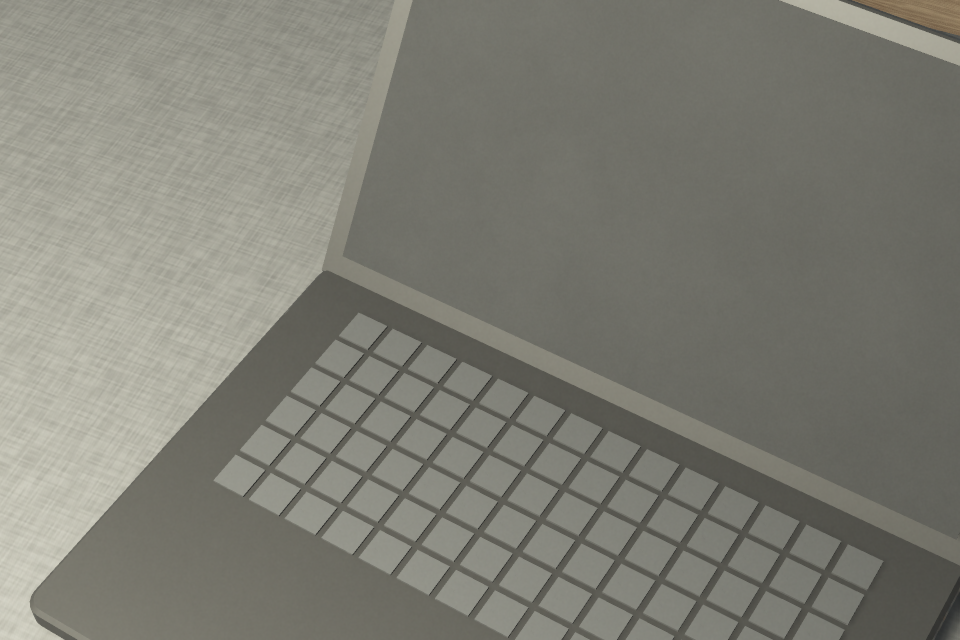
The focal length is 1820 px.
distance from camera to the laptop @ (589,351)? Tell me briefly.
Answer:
Maybe 81.0cm.
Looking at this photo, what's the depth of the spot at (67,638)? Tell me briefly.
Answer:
Around 74.7cm.
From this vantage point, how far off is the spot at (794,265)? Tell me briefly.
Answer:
Around 76.0cm.
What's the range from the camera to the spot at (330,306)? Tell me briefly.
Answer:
85.1cm from the camera.
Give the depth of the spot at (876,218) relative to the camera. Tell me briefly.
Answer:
Depth: 74.0cm.
